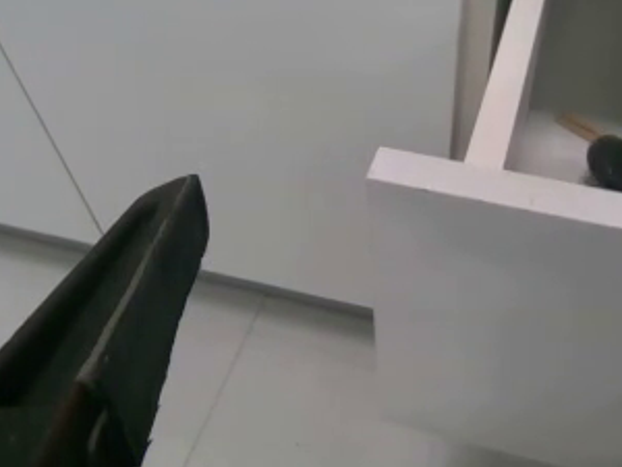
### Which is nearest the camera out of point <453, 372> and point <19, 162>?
point <453, 372>

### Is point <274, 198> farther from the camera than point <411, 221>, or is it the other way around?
point <274, 198>

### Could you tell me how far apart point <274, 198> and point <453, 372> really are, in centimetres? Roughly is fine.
approximately 34 cm

